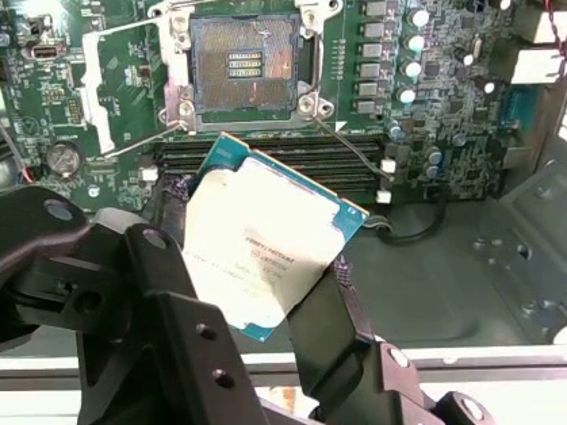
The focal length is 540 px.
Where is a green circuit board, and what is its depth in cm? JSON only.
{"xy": [42, 6], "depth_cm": 28.6}
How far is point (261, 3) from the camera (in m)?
0.280
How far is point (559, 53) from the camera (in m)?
0.265
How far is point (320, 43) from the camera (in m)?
0.291
